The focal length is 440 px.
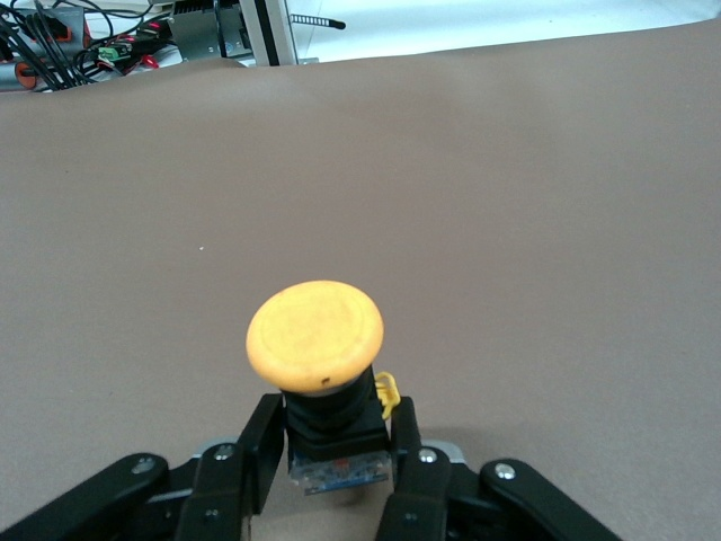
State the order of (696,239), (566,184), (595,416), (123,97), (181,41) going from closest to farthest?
1. (595,416)
2. (696,239)
3. (566,184)
4. (123,97)
5. (181,41)

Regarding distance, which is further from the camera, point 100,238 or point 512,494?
point 100,238

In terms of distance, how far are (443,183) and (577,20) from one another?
34.8cm

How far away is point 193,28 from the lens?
1.719 feet

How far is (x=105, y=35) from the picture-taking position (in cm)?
61.6

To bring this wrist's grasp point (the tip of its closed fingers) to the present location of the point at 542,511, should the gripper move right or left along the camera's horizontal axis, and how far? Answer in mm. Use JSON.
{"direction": "right", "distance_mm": 50}

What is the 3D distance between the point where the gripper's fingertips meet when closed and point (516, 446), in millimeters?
75

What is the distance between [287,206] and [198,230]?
0.062 meters

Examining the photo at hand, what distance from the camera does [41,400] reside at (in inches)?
8.53

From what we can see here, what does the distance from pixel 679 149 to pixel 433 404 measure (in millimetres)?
267

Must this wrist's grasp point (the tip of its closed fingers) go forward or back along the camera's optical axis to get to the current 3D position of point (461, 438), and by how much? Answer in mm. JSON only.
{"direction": "forward", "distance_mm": 20}

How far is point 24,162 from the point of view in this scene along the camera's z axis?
0.387m

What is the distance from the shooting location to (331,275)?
25.6 cm

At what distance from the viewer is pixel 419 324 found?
0.226 meters

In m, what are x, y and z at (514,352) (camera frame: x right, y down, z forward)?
(0.072, 0.037, 0.210)

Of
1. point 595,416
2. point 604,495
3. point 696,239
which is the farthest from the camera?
point 696,239

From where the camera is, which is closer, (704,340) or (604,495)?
(604,495)

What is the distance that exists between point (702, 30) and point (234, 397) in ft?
1.803

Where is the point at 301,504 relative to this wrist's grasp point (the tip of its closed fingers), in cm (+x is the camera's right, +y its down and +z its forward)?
(-1.5, 2.9, 0.8)

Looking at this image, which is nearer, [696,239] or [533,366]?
[533,366]

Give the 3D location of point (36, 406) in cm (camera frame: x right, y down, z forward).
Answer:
(-16.3, 6.5, 21.5)

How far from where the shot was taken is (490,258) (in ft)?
0.829

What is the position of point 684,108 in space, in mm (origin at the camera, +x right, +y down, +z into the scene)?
(253, -132, 342)

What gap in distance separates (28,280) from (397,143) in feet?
0.899

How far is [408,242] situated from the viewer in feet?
0.881

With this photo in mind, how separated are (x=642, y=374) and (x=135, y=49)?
631 millimetres

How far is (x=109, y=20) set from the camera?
65.6 cm
